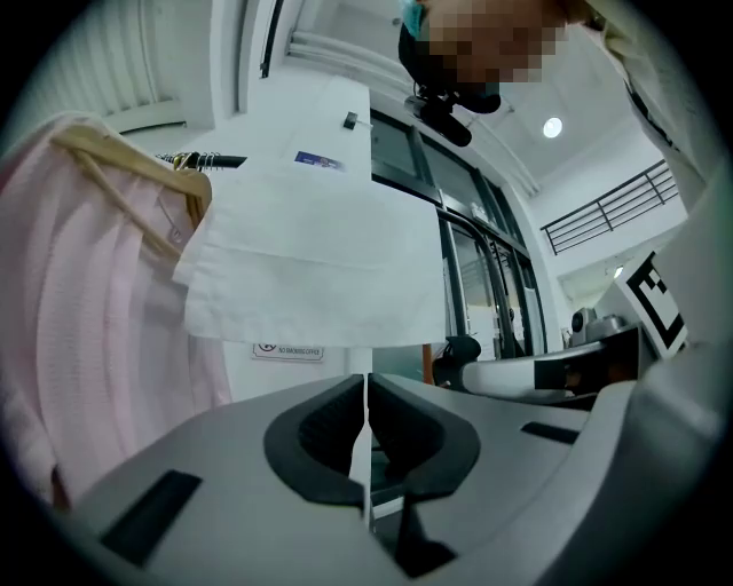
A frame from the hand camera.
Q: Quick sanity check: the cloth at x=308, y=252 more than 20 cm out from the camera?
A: yes
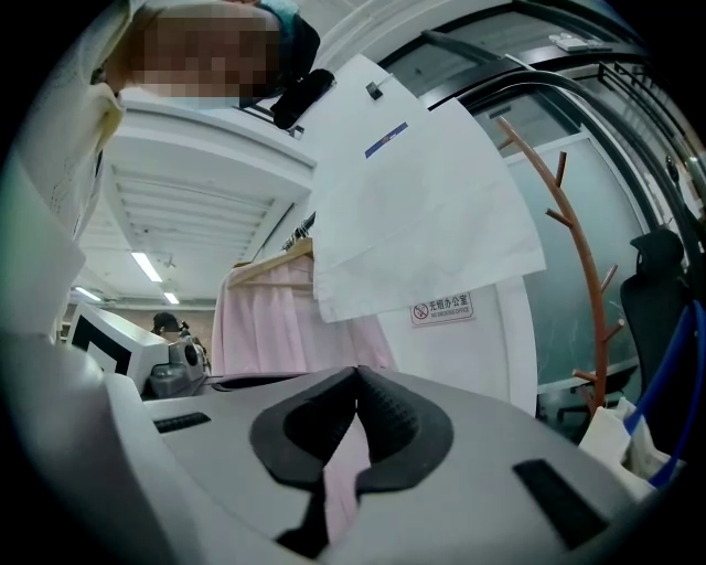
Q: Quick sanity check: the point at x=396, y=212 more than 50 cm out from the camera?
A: no
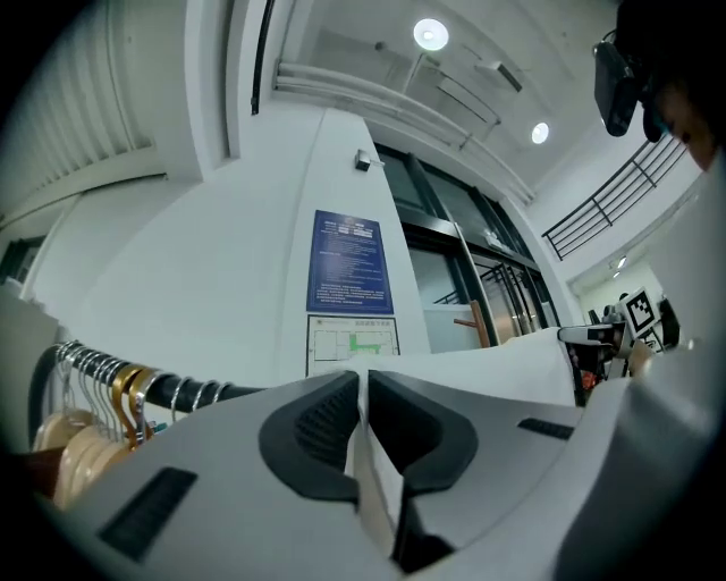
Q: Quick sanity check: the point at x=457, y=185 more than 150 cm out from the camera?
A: yes
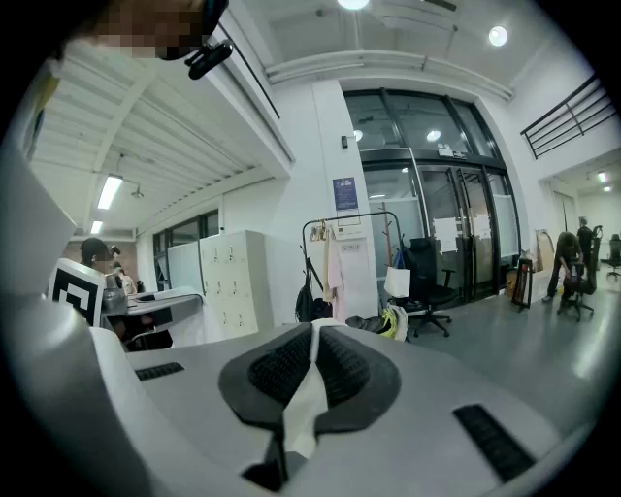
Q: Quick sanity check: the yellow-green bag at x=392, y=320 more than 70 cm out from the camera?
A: yes
